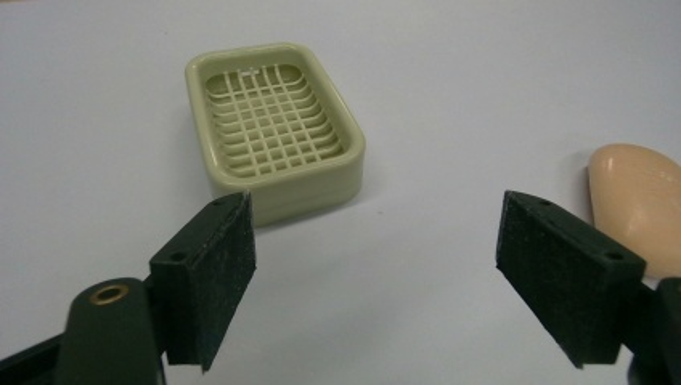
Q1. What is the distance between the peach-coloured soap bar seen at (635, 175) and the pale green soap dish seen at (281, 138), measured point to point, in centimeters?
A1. 20.7 cm

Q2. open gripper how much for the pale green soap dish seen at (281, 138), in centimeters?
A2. 8.4 cm

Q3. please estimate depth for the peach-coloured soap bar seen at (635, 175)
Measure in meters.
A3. 0.200 m

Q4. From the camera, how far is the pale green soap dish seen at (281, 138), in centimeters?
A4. 20.9 cm

